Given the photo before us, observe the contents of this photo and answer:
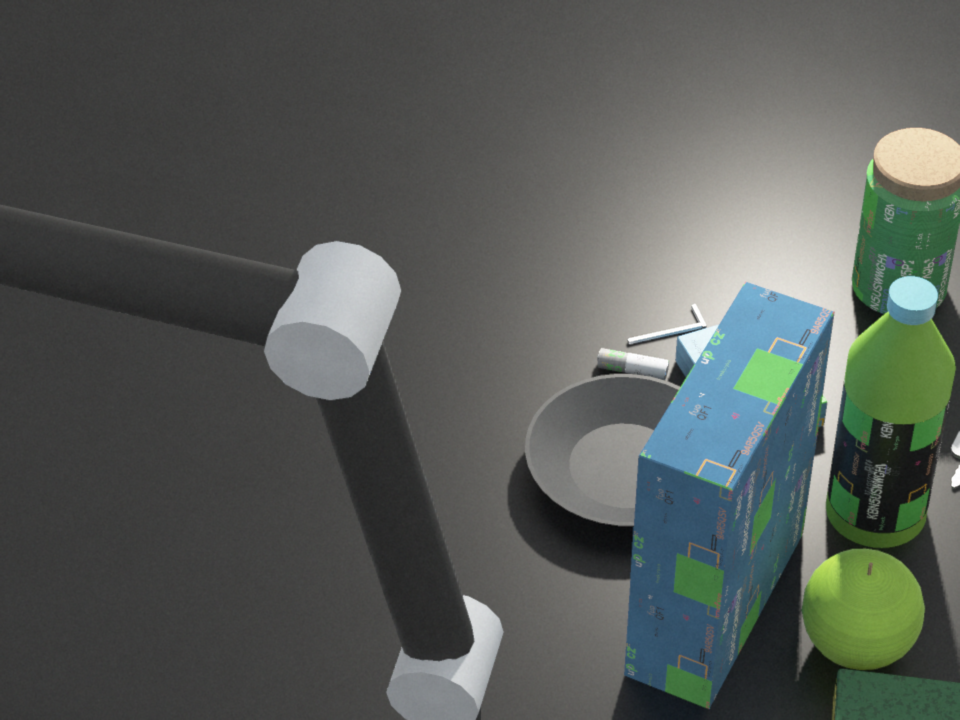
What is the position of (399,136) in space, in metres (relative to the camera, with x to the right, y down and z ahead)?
(-0.064, -0.177, 1.971)

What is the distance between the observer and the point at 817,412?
1.59 meters

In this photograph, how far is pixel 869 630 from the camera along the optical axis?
156.0 cm

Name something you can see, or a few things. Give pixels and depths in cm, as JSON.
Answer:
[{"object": "hex key", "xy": [673, 331], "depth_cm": 181.5}, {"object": "box", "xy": [725, 492], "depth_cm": 143.6}]

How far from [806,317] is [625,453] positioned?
0.24 m

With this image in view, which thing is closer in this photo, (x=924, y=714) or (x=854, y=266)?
(x=924, y=714)

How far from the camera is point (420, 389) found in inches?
70.11

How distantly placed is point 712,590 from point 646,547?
48mm

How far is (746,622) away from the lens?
63.19 inches

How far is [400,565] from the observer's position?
135.9 cm

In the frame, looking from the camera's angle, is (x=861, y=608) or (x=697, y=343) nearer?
(x=861, y=608)

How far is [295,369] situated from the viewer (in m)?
1.25

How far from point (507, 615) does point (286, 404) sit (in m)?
0.25

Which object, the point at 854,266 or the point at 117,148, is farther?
the point at 117,148

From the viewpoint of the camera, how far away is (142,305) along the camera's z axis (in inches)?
50.54

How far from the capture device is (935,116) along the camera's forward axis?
1.99 metres

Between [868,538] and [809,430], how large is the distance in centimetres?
12.7

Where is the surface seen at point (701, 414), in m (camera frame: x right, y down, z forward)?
(0.131, 0.032, 1.472)
